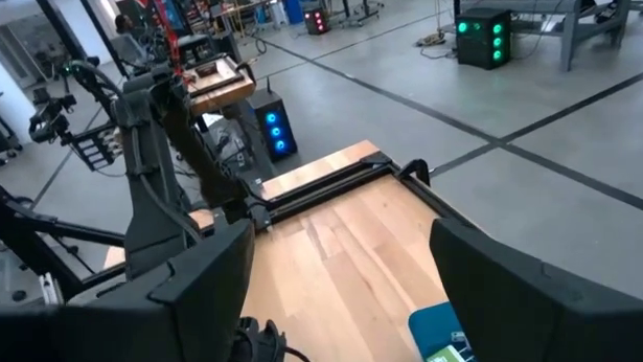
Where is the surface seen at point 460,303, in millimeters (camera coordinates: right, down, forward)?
(37, 33, 91)

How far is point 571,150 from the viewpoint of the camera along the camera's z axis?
203.5cm

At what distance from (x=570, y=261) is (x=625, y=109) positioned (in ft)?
4.76

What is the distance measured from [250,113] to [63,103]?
3.316 ft

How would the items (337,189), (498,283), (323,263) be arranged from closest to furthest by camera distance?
(498,283) → (323,263) → (337,189)

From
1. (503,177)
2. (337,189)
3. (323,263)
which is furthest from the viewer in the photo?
(503,177)

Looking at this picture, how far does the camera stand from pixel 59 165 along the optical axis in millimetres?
3872

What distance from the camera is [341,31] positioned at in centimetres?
600.8

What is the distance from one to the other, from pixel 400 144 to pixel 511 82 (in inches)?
50.48

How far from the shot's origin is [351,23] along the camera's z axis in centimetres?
612.4

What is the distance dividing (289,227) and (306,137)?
2.32 metres

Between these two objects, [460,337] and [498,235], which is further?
[498,235]

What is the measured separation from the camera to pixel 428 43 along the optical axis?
4.29m

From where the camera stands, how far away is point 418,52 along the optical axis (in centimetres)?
419.2

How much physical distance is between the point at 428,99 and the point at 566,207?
163.9 centimetres

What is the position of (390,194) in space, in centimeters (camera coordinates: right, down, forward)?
(15.1, 2.8, 75.1)

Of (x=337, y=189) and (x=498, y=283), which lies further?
(x=337, y=189)

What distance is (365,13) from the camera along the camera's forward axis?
607.5 cm

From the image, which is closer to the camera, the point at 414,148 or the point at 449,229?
the point at 449,229

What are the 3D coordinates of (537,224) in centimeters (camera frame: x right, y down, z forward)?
(104.3, 20.9, 165.1)

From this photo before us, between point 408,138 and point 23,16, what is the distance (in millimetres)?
5371

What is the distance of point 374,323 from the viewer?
0.51m

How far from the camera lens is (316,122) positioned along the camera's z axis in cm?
322.6
